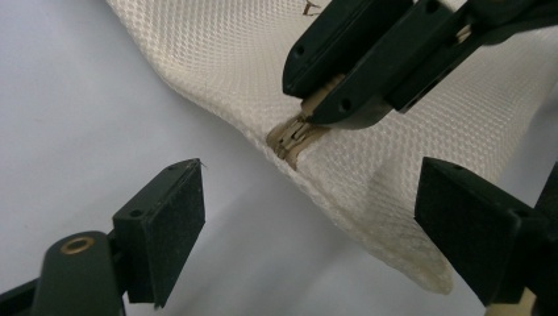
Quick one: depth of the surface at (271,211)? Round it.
~0.13 m
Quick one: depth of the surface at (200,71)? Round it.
~0.16 m
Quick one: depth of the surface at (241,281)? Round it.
~0.11 m
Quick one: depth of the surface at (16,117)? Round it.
~0.13 m
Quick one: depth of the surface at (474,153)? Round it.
~0.16 m
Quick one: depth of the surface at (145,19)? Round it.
~0.15 m
